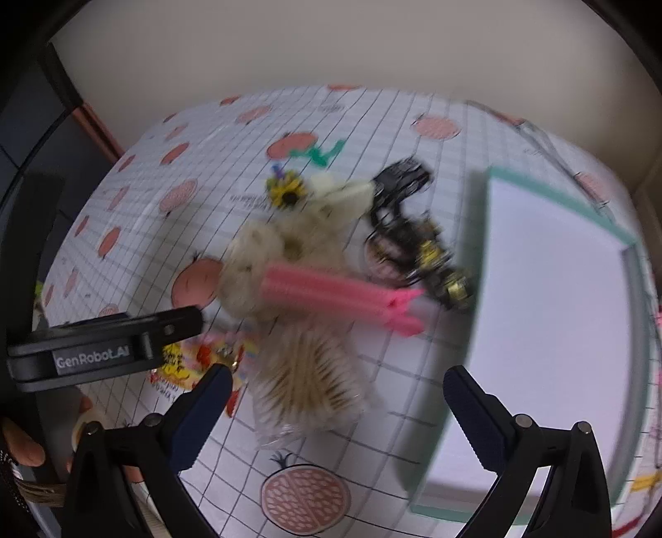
1. how far apart the spot at (500,191) and the spot at (274,147)
In millimetres, please.
~288mm
2. What's the distance to the pink hair clip at (339,294) from the camera position? In millimetres, please.
~157mm
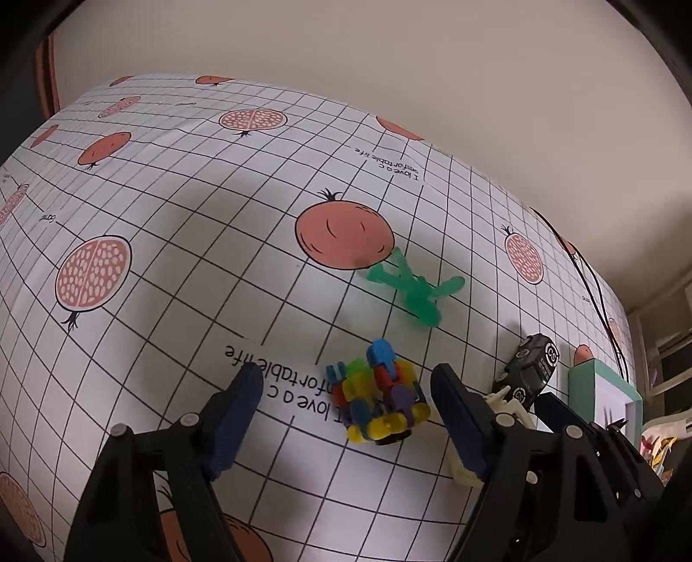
3. how far apart the multicoloured block toy at (376,400) and the spot at (270,165)
In millimetres, please.
~190mm
4. What's the distance to the spot at (536,220) from the camera position? In millimetres, please.
~285mm
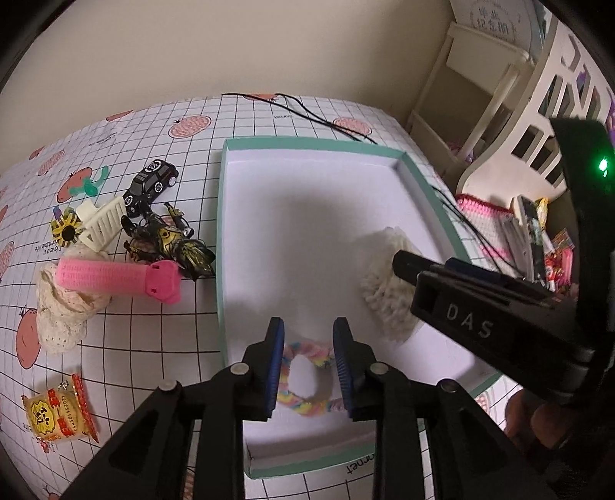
5. how far apart the pink hair roller at (115,275) and the rainbow hair scrunchie at (303,400)
In millimetres, please.
~156mm
6. What's the distance to the black toy car at (152,184) from the camera position? In millimetres, please.
~188mm
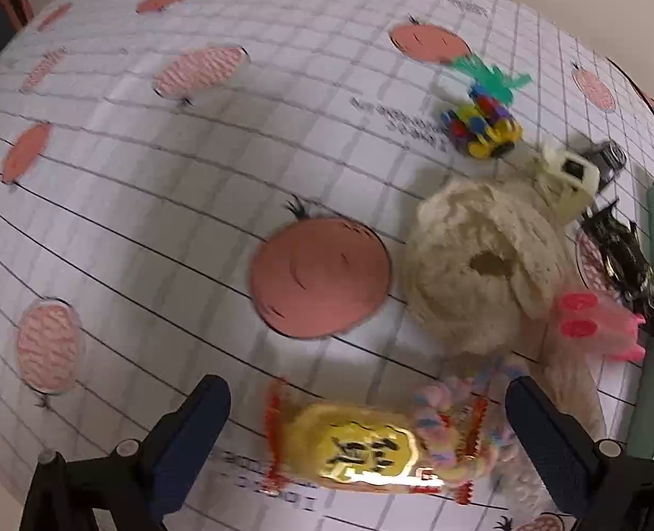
7. how far apart the pink hair clip at (598,324) and the colourful toy car at (485,123)
In millimetres, please.
~122mm
8. What's the distance to the patterned tablecloth at (153,239) from the camera position? In millimetres, please.
~165mm
